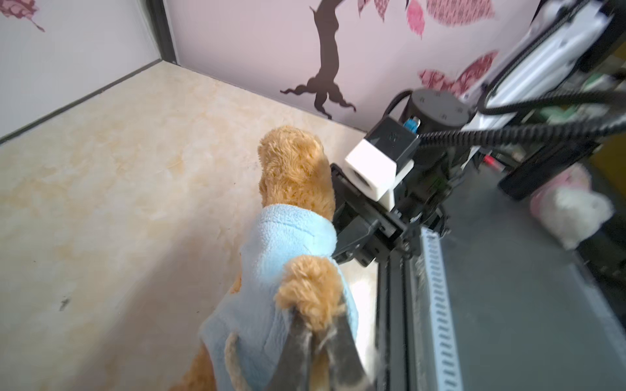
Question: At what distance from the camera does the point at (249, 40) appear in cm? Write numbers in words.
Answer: Sixty-three centimetres

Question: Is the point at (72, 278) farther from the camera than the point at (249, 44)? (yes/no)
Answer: No

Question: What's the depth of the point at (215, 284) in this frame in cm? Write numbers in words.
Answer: Thirty-three centimetres

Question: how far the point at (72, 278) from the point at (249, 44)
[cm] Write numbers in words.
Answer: Sixty-three centimetres

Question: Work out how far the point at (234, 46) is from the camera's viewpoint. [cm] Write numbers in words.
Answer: Sixty-six centimetres

